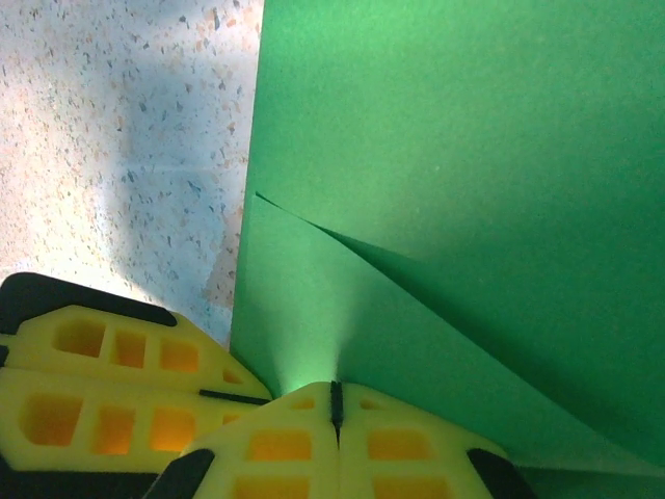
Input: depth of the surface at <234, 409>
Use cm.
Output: 10.1 cm
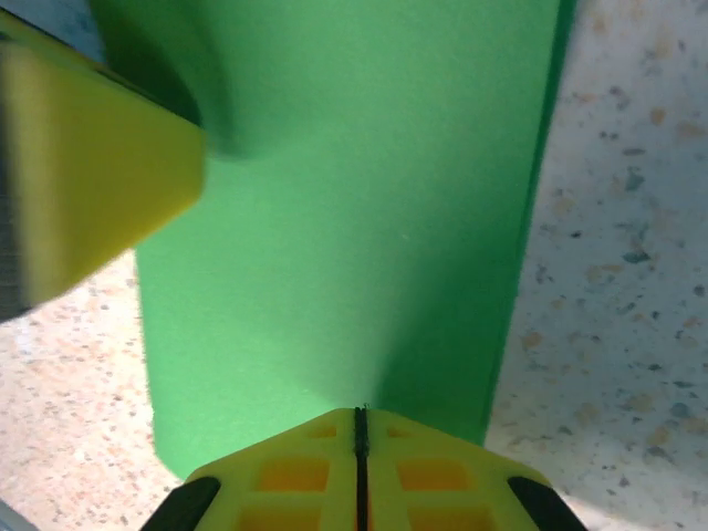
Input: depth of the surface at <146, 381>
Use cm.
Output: 14.3 cm
